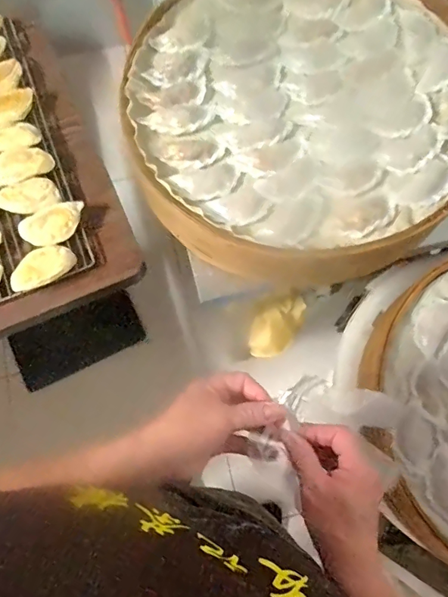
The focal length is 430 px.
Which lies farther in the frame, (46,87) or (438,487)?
(46,87)

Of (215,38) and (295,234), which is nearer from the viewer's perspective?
(295,234)

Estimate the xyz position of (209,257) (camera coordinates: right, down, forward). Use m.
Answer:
(-0.021, -0.058, 0.623)

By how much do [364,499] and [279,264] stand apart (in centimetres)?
33.2

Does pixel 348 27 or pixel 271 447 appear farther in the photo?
pixel 348 27

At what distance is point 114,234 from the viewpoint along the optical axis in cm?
67.9

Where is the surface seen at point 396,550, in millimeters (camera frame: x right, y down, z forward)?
(364, 534, 890)

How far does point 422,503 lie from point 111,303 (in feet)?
3.449

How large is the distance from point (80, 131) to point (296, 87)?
36.9 centimetres

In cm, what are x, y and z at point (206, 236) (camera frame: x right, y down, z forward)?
(-2.5, -8.7, 61.6)

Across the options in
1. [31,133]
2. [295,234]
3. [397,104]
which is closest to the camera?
[295,234]

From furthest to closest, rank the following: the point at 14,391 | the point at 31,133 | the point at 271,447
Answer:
the point at 14,391 → the point at 31,133 → the point at 271,447

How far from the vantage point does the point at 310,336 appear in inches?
48.85

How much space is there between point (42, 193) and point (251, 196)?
32.9cm

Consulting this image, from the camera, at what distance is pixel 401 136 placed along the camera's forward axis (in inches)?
23.49

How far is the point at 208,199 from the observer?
0.574 m

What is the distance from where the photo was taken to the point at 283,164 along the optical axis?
0.600 meters

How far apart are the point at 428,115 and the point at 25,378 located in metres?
1.249

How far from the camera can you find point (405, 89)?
2.059 ft

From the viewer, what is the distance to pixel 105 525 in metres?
0.259

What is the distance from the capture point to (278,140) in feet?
1.978

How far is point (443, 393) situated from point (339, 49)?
1.722 ft

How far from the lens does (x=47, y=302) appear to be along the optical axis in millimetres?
636
